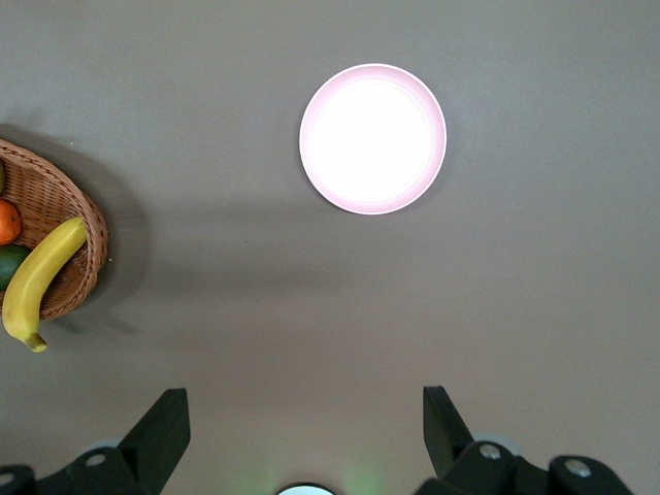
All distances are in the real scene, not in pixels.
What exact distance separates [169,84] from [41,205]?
267 mm

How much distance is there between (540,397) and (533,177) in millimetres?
350

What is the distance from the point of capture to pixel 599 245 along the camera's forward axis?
1.880 ft

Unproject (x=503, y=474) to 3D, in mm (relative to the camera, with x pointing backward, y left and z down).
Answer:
(-95, -41, 54)

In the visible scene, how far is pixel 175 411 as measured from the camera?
0.14 meters

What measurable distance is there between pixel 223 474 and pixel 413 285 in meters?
0.48

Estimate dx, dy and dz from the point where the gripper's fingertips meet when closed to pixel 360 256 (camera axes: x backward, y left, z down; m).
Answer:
(-0.432, -0.052, -0.049)

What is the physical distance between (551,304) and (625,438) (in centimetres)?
27.1

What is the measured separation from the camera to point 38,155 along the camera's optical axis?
58.7 cm

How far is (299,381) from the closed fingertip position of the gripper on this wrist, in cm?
51.1

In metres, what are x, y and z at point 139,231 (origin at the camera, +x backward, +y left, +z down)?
(-0.606, 0.294, -0.027)

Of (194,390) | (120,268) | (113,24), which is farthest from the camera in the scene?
(194,390)

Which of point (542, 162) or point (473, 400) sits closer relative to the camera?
point (542, 162)

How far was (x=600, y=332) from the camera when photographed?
0.60m

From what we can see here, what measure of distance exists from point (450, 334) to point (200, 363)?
403 millimetres

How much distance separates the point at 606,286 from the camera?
58.6 centimetres

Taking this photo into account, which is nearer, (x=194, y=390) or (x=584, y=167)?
(x=584, y=167)

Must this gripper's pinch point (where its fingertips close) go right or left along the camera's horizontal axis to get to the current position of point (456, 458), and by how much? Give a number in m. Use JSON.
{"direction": "right", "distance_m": 0.046}

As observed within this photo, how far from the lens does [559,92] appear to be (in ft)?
1.74

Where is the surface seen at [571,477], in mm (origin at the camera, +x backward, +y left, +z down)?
(-92, -55, 53)

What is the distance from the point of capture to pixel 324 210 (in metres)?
0.58

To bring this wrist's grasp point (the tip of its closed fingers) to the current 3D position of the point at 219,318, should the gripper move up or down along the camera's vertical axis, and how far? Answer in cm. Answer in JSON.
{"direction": "down", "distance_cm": 4.9}

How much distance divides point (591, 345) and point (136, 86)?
0.78 meters

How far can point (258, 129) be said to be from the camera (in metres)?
0.56

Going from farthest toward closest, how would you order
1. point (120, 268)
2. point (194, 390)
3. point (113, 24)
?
point (194, 390) > point (120, 268) > point (113, 24)

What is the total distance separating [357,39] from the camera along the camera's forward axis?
0.53 m
